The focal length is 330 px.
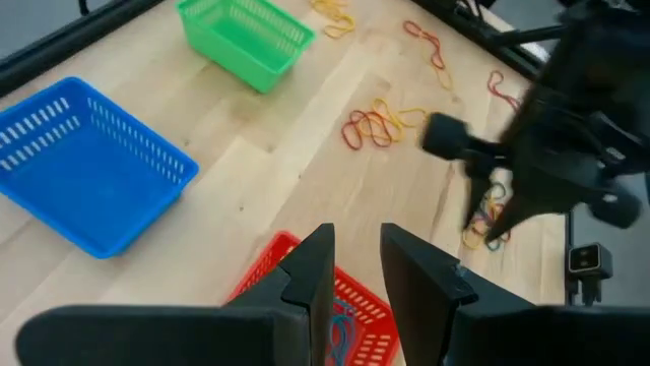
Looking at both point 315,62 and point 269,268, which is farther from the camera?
point 315,62

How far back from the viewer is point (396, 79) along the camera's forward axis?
569mm

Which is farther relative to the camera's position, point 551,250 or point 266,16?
point 551,250

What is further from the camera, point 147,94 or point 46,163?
point 147,94

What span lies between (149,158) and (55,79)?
149 mm

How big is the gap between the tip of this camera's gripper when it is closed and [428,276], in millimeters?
42

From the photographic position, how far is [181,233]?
33.5 centimetres

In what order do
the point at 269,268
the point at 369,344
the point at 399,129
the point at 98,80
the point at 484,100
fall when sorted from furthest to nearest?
the point at 484,100
the point at 399,129
the point at 98,80
the point at 369,344
the point at 269,268

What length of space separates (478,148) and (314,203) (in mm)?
195

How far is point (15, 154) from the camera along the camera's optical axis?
0.975 ft

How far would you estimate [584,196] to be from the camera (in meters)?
0.229

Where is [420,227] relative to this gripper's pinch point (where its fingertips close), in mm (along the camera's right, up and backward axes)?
(116, -36, -335)

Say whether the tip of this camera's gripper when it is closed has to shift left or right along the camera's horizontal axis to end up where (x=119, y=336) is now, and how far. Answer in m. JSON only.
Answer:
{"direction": "left", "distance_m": 0.033}

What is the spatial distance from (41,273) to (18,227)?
49 mm

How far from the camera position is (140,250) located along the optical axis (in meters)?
0.315

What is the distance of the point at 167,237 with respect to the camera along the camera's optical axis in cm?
32.8

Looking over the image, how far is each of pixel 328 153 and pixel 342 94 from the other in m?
0.116

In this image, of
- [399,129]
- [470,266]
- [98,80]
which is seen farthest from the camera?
[399,129]

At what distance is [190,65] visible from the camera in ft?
1.413

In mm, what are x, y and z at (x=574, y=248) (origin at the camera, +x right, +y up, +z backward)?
(382, -97, -505)

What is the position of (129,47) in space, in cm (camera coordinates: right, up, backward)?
(-24.9, 17.5, -41.0)

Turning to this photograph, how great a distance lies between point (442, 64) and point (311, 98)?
314mm

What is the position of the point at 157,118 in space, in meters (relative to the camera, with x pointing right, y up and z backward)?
(-0.198, 0.079, -0.382)

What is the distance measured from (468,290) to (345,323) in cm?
30.8

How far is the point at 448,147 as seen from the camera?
0.962ft

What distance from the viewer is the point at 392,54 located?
0.596m

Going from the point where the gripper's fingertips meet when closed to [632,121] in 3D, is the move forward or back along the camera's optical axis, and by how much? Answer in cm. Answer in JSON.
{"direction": "forward", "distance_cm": 9.0}
